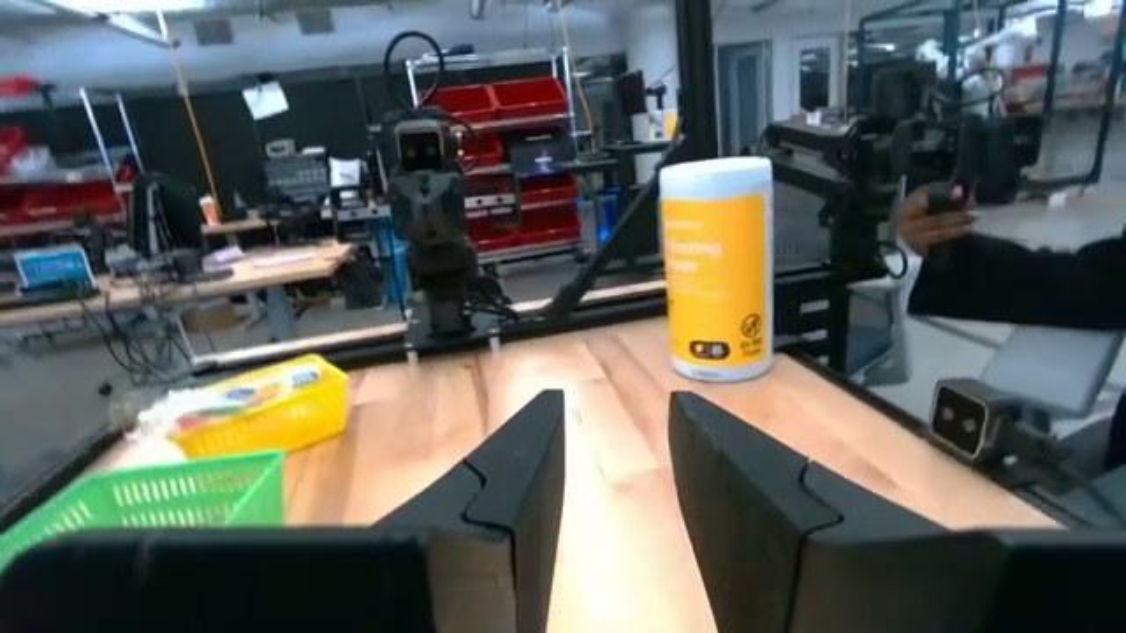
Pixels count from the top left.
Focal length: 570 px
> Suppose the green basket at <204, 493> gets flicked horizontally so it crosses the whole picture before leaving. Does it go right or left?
right
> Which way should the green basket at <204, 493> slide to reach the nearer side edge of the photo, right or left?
left
